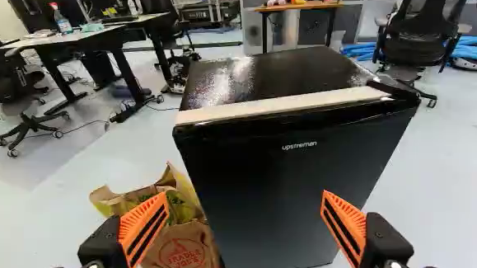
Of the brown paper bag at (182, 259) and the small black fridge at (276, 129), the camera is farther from the brown paper bag.
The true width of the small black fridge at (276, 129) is 17.3 in.
